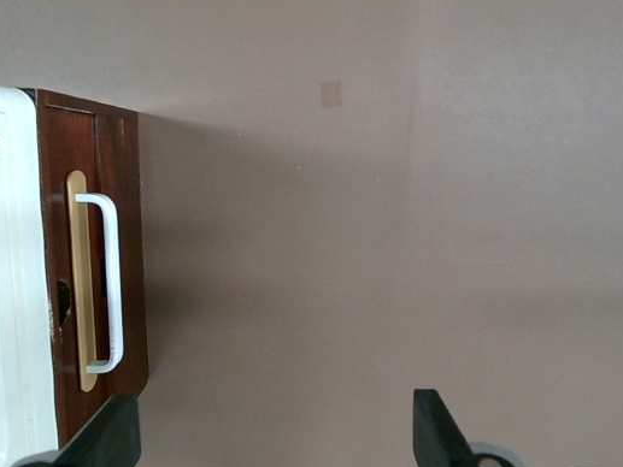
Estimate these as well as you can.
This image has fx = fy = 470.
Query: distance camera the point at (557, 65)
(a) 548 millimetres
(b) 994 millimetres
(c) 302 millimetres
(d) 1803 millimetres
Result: a
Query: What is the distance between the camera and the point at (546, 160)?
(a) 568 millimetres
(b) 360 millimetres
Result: a
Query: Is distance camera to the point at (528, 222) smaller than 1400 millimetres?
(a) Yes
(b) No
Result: a
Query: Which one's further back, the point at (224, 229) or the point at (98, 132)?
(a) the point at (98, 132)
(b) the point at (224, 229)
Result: b
